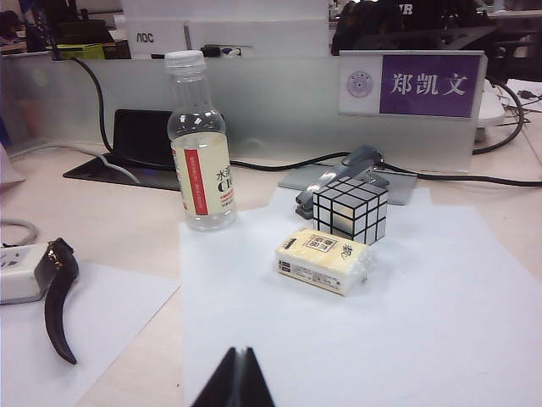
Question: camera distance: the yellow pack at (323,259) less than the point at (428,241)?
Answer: Yes.

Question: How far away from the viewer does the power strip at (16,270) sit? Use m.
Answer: I'd estimate 0.365 m.

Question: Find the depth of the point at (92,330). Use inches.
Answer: Around 13.3 in.

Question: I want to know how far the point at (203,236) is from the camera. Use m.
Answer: It's roughly 0.462 m from the lens.

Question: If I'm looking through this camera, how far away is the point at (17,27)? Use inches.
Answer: Looks like 128.2 in.

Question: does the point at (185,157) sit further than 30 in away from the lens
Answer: No.

